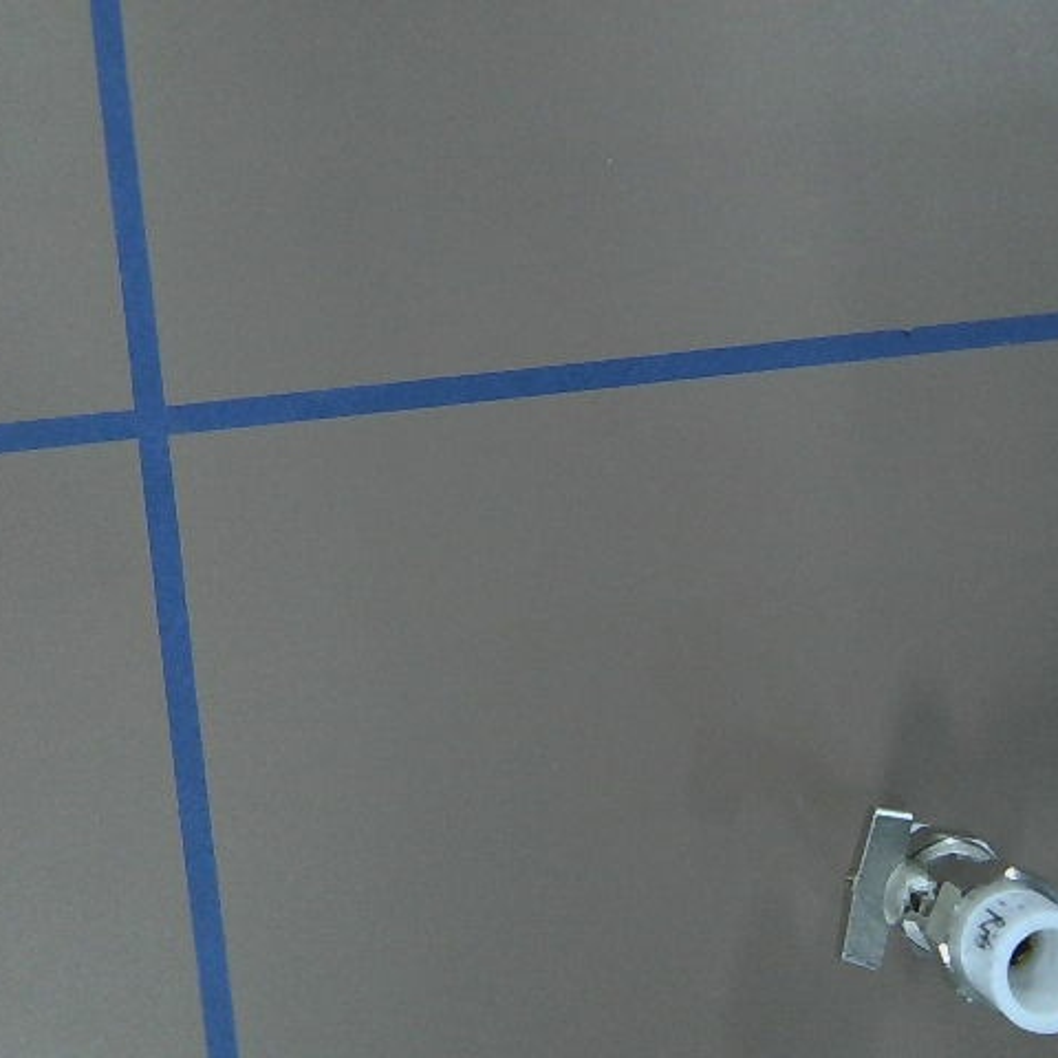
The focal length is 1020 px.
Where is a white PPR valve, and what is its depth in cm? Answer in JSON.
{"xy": [1017, 953], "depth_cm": 29.7}
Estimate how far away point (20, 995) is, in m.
0.350
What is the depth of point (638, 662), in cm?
36.7
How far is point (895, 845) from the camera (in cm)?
31.9
